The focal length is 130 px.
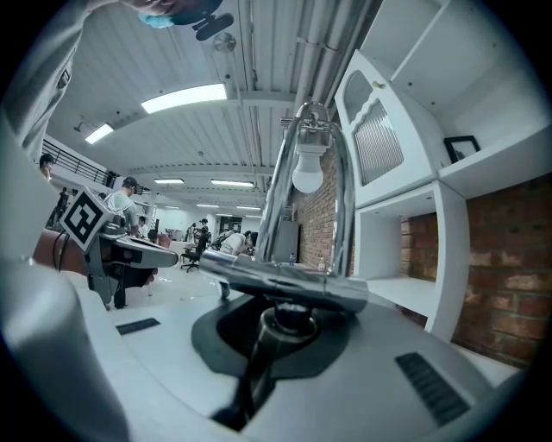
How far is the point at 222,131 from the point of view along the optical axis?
1.974m

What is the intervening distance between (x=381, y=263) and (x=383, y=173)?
0.315 metres

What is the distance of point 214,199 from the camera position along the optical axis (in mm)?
3756

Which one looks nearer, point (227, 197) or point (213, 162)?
point (213, 162)

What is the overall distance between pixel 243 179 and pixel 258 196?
2.032 feet

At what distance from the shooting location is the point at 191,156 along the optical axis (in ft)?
8.815

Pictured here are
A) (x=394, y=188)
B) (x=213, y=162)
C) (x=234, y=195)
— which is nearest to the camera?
(x=394, y=188)

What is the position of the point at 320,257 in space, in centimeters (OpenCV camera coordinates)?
(50.5, 44.7, 142.2)

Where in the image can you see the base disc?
[285, 280]

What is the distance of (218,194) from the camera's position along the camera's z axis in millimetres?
3612

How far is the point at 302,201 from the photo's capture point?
2533 millimetres

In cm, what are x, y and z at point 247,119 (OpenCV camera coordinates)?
(-46.1, -155.6, 172.5)

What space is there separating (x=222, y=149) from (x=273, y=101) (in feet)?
5.629

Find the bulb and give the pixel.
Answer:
(306, 170)

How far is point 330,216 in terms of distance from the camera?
1.258 metres

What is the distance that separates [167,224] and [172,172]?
1.885m

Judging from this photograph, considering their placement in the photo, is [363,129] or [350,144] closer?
[363,129]

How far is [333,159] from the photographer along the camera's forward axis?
1.238 m

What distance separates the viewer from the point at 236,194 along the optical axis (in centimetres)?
362.6
